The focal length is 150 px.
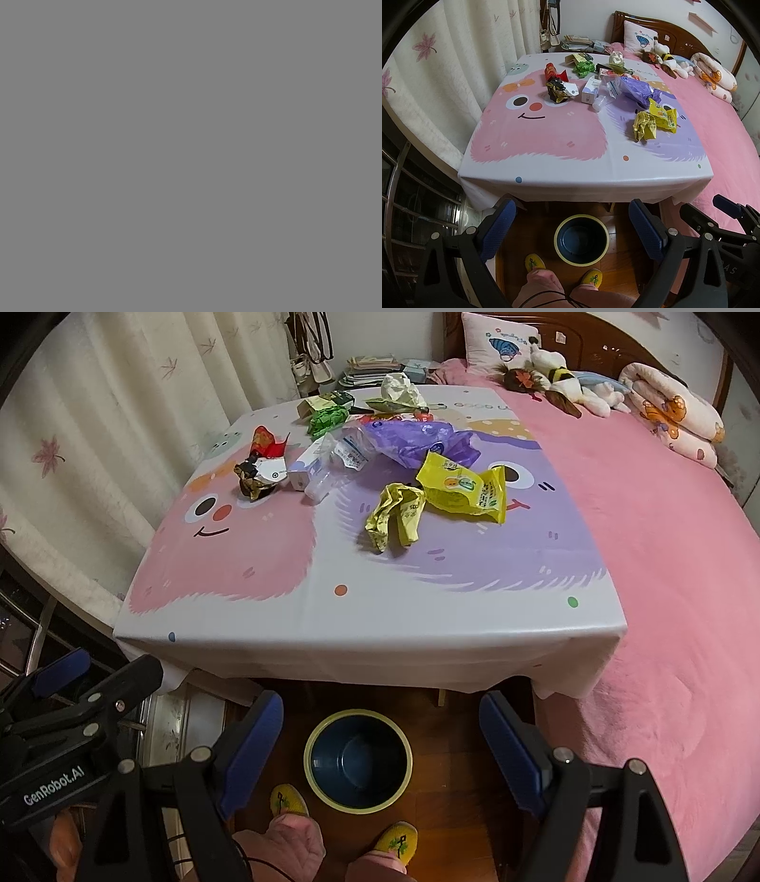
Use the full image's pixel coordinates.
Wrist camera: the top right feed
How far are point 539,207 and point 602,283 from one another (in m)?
0.62

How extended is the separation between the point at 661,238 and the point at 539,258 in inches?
33.56

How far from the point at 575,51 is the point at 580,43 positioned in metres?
0.11

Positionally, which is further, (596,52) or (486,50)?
(596,52)

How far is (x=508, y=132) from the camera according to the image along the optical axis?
31.3cm

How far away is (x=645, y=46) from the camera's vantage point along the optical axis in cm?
91.6

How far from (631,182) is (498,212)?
0.785ft

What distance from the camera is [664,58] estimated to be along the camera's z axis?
0.89 meters

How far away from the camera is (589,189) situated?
0.27 metres

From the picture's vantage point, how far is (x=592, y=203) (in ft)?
2.87

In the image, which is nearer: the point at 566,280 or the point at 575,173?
the point at 575,173

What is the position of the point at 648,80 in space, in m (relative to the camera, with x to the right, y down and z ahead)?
(0.316, -0.323, 0.464)

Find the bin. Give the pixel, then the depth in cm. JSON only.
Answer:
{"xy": [581, 238], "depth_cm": 75.7}

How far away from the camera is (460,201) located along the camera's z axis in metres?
0.52

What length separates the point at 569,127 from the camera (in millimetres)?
319

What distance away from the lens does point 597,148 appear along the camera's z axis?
29.2cm

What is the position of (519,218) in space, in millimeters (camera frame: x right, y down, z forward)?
(-317, 363, 811)

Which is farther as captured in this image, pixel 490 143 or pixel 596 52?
pixel 596 52
